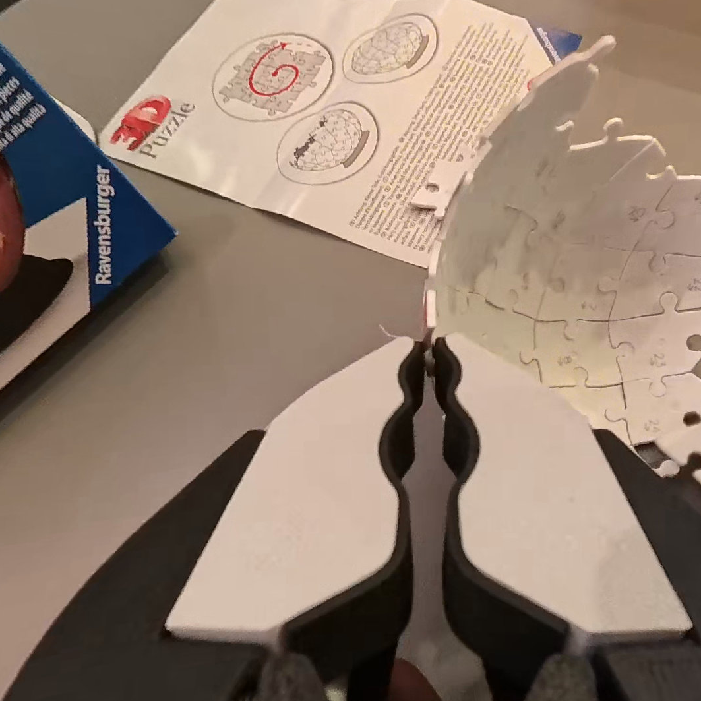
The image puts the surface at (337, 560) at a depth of 7 cm.
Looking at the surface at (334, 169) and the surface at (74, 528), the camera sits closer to the surface at (74, 528).
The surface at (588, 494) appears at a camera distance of 8 cm.
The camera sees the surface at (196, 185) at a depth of 27 cm.
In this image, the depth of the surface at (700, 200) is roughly 16 cm.
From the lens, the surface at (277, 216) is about 26 cm away.
